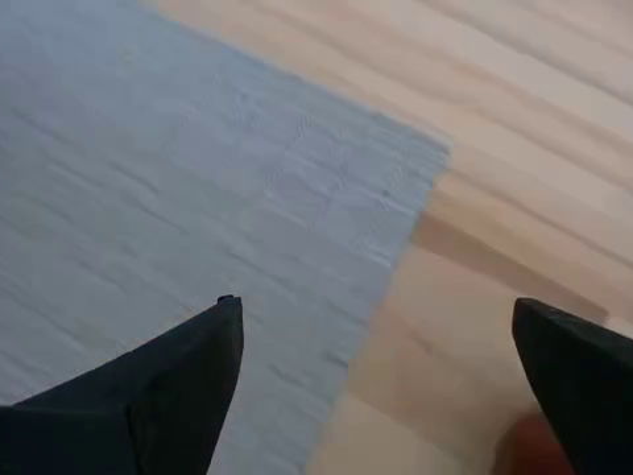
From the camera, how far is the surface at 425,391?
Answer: Approximately 186 mm.
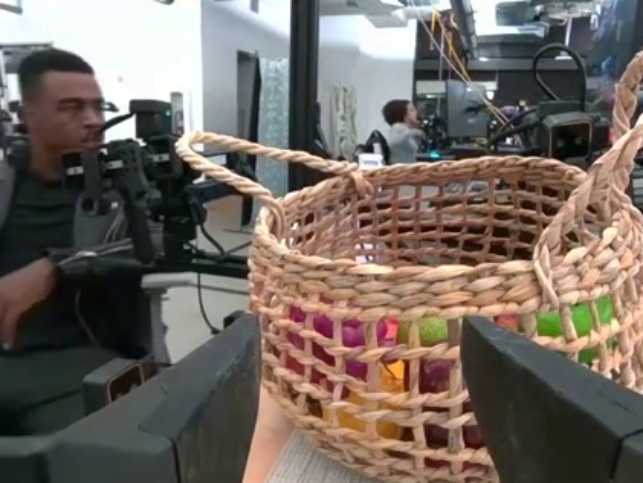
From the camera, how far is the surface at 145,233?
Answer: Approximately 770 mm.
